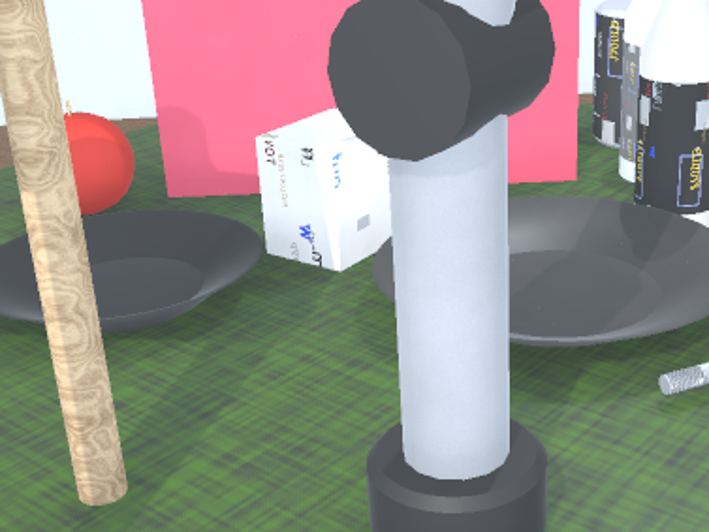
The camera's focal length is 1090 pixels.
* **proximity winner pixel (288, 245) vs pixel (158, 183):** Pixel (288, 245).
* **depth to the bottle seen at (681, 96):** 65.0 cm.
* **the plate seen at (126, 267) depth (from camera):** 68.4 cm.
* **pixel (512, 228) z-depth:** 68.3 cm.
